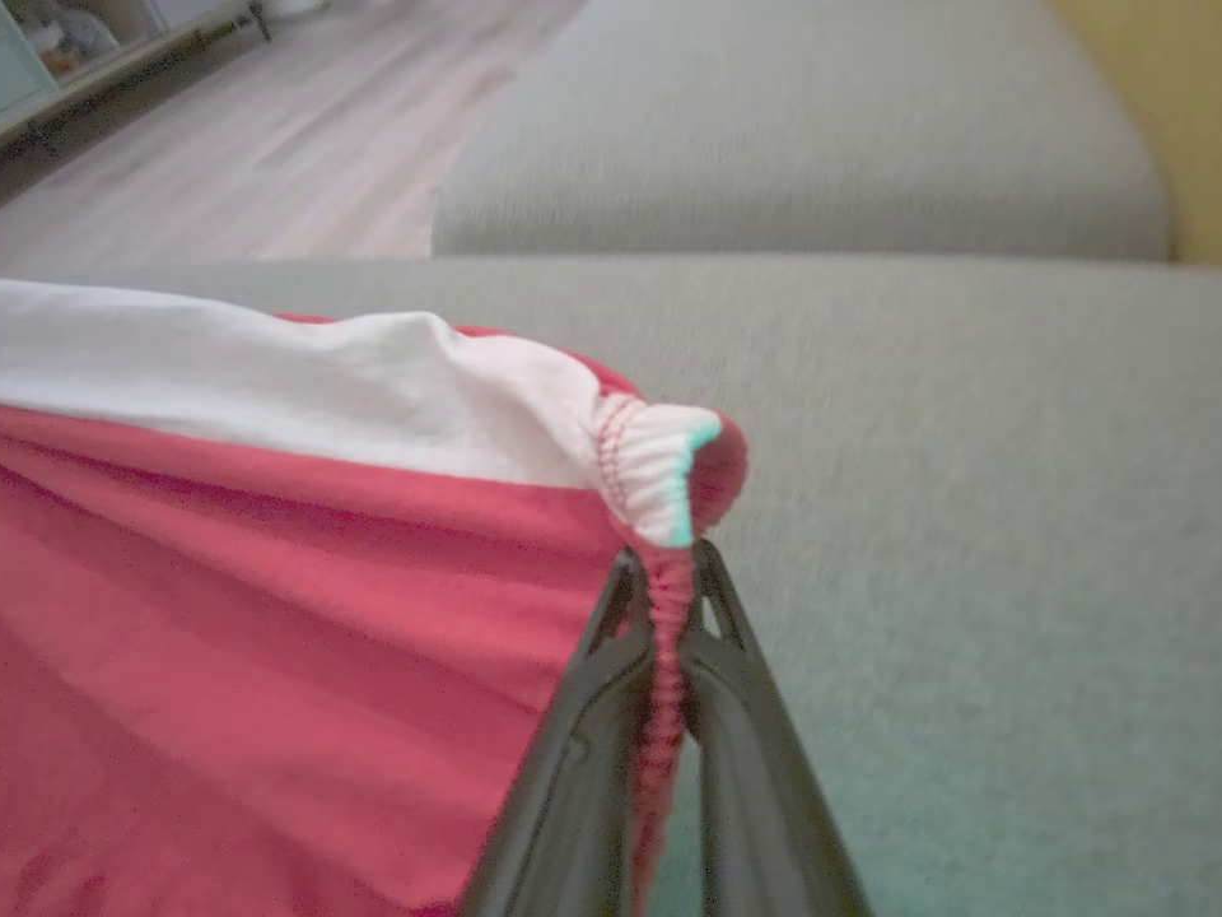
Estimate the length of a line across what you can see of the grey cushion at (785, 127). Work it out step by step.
Actual size ≈ 49.7 cm
Opposite edges: (485, 125), (1134, 130)
Apparent size = sqrt((1134 - 485)^2 + (130 - 125)^2) = 649 px
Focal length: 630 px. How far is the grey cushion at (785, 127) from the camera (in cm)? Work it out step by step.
Depth = focal length * actual size / apparent size = 630 * 49.7 / 649 = 48.2 cm
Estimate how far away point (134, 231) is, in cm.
135.6
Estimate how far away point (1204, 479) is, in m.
0.190
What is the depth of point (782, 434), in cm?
21.5
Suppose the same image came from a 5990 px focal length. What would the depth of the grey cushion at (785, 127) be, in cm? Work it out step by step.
Depth = focal length * actual size / apparent size = 5990 * 49.7 / 649 = 458.7 cm
